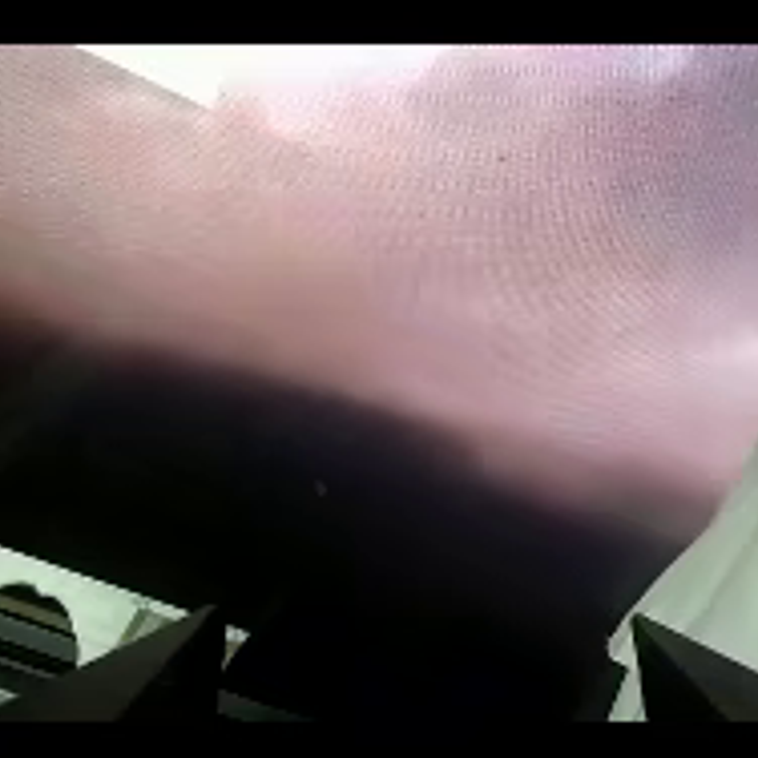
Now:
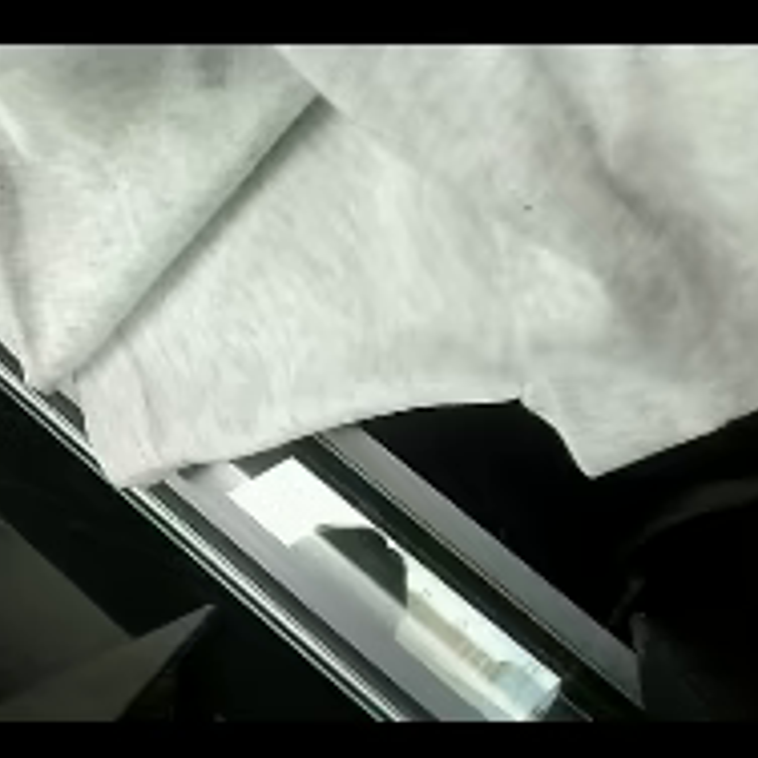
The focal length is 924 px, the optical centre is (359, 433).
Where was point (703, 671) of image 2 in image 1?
on the gripper
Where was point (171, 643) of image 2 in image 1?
on the gripper
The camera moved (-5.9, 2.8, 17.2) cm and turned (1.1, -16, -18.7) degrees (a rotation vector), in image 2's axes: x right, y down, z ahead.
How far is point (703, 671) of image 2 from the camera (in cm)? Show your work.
Same point in image 1: it moves with the camera, so can't triangulate
Depth ≈ 13.2 cm
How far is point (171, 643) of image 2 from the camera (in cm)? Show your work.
Same point in image 1: it moves with the camera, so can't triangulate
Depth ≈ 14.1 cm
